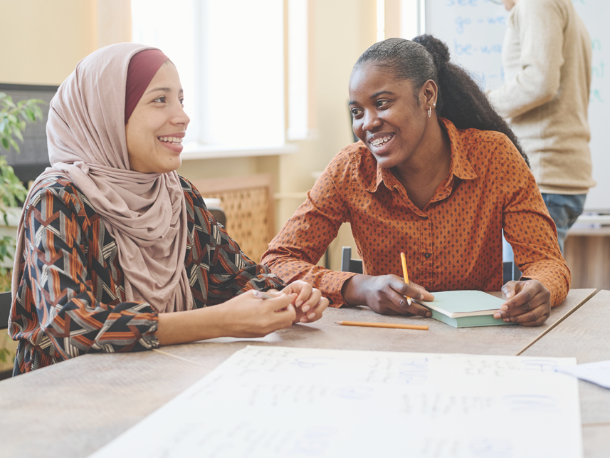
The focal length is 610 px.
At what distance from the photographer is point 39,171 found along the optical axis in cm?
224

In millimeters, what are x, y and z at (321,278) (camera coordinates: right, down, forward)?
(38, 115, 1426)

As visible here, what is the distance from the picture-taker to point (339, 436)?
2.16ft

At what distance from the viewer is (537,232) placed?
1.47 metres

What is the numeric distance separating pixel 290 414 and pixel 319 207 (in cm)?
94

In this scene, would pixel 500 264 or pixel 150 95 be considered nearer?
pixel 150 95

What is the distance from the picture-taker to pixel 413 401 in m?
0.75

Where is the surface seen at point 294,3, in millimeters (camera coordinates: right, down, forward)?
(-67, -1416, 3824)

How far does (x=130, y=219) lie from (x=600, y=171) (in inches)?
112

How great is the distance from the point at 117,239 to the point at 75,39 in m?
1.70

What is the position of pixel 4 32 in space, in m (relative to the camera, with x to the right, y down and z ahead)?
(-1.17, -0.76, 2.36)

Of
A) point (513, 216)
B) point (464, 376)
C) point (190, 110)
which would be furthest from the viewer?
point (190, 110)

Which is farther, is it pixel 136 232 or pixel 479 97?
pixel 479 97

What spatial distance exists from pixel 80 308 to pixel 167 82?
0.54 m

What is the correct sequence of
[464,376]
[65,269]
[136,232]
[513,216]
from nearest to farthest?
[464,376] → [65,269] → [136,232] → [513,216]

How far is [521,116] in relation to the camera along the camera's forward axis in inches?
101

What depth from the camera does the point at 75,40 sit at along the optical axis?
102 inches

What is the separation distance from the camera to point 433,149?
1.56m

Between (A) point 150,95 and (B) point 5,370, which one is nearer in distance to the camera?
(A) point 150,95

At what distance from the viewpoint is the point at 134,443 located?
66 centimetres

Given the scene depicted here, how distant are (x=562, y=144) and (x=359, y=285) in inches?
60.7

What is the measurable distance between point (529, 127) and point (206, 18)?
83.0 inches

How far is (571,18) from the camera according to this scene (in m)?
2.41
